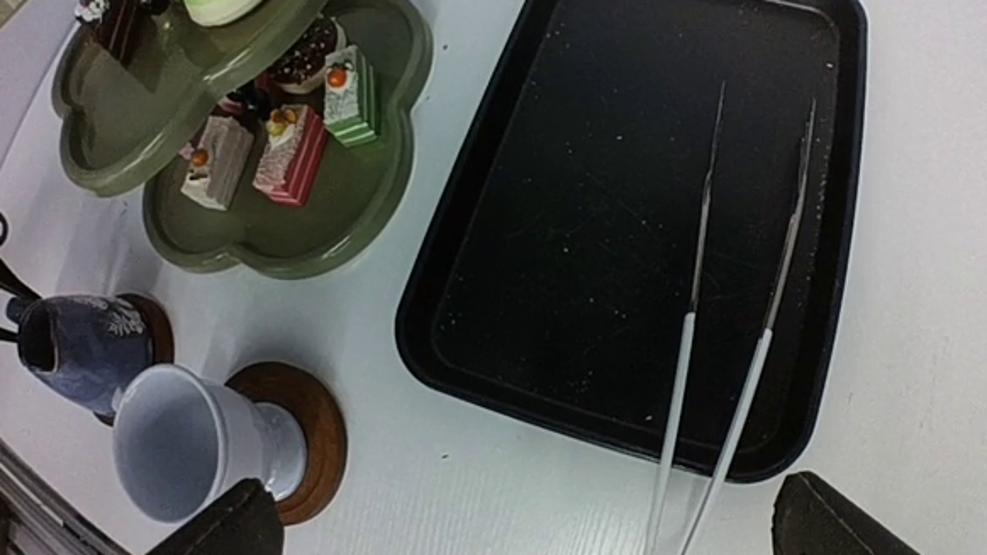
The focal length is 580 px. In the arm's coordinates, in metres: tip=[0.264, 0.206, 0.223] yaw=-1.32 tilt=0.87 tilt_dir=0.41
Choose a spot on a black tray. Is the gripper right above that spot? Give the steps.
Black tray: pixel (548, 294)
Spot straight below the gripper: (608, 473)
Gap right in the picture ~ -0.031 m
Gap up in the picture ~ 0.106 m
Picture right, in the arm's axes = (cos(yaw), sin(yaw)) = (cos(-1.32), sin(-1.32)) = (0.248, -0.969)
Picture up, in the arm's axes = (-sin(yaw), cos(yaw)) = (0.969, 0.248)
Move = gap right * picture right + gap up * picture up = -0.031 * (0.248, -0.969) + 0.106 * (0.969, 0.248) = (0.095, 0.056) m
New position = tip + move = (0.264, 0.206) + (0.095, 0.056) = (0.359, 0.262) m
Distance to move = sqrt(0.095**2 + 0.056**2) = 0.110 m
Lined up (within 0.02 m)? 0.110 >= 0.02, so no
